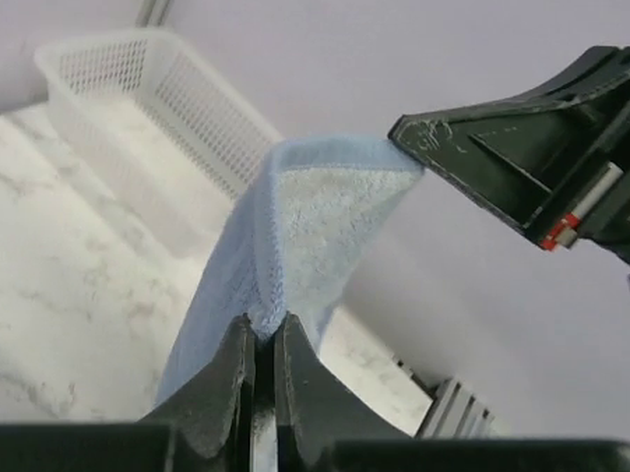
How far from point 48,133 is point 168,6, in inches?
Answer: Just about 10.8in.
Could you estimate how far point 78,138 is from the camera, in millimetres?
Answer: Close to 716mm.
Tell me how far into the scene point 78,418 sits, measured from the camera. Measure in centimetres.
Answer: Approximately 53.2cm.
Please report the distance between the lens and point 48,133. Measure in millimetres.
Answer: I'd estimate 727mm.
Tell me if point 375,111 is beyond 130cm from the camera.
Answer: No
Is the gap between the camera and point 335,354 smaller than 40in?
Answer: Yes
